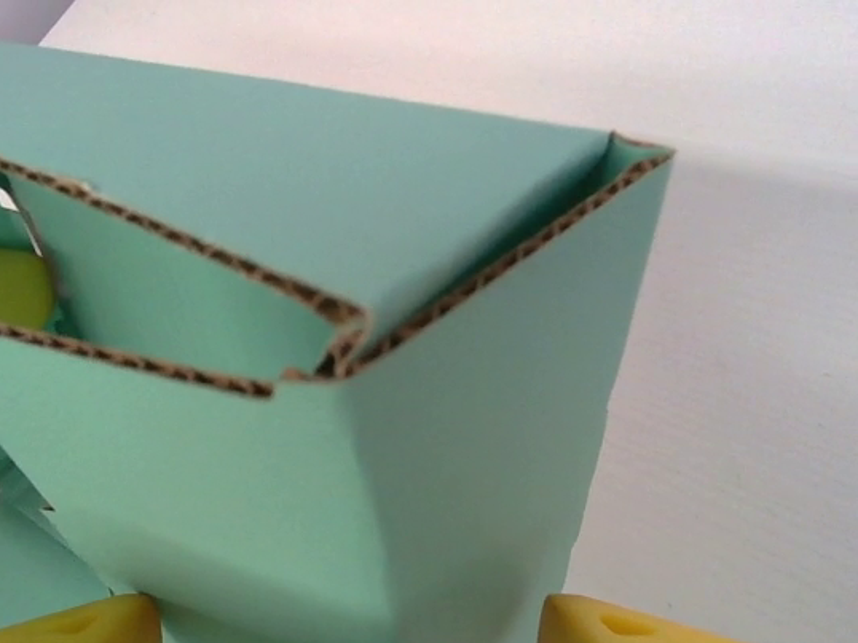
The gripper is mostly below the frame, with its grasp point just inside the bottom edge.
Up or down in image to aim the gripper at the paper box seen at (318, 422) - Up
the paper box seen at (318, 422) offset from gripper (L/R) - 4 mm left
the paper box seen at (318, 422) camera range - 51 mm
